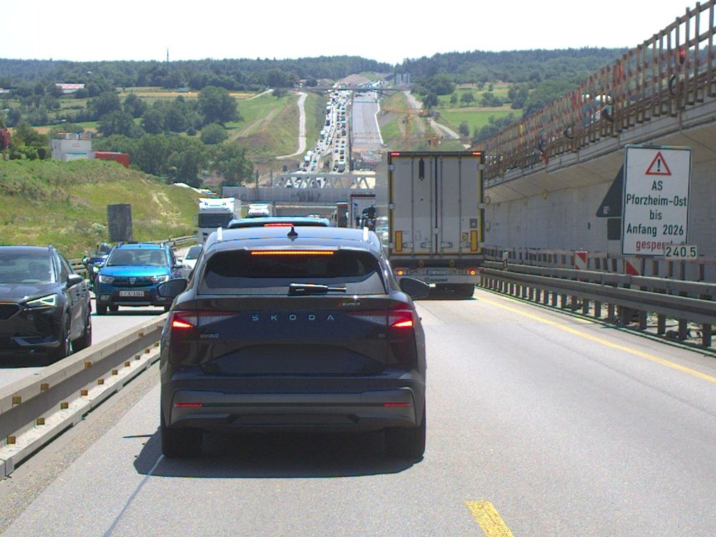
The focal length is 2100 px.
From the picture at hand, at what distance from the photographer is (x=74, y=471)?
13.7m

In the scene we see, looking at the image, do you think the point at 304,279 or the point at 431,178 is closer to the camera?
the point at 304,279

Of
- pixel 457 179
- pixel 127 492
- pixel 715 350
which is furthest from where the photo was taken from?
pixel 457 179

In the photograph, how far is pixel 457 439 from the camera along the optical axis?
1586 centimetres

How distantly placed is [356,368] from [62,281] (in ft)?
48.3

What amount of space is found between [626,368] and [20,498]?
13128 mm

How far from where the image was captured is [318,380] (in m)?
13.4

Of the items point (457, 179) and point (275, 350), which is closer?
point (275, 350)

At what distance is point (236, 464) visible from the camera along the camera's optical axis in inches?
551

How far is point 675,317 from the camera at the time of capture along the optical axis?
112 feet

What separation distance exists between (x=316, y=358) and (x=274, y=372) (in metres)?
0.30

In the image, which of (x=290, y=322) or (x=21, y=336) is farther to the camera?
(x=21, y=336)

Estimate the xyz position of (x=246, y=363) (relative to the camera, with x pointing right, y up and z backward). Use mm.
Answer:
(-717, -609, -13476)

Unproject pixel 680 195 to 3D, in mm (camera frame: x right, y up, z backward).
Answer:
(5836, 1310, -38159)

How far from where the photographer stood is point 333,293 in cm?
1336

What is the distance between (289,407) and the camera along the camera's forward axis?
523 inches

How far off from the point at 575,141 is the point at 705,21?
1077 inches

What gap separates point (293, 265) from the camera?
13667mm

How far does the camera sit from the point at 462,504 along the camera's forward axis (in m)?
12.0

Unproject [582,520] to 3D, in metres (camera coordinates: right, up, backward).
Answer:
(1.21, -1.35, -11.38)

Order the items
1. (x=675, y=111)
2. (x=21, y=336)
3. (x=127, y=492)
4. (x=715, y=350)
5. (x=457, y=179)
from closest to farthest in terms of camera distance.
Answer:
1. (x=127, y=492)
2. (x=21, y=336)
3. (x=715, y=350)
4. (x=675, y=111)
5. (x=457, y=179)

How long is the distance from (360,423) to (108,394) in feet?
17.8

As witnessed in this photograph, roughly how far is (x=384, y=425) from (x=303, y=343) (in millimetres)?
749
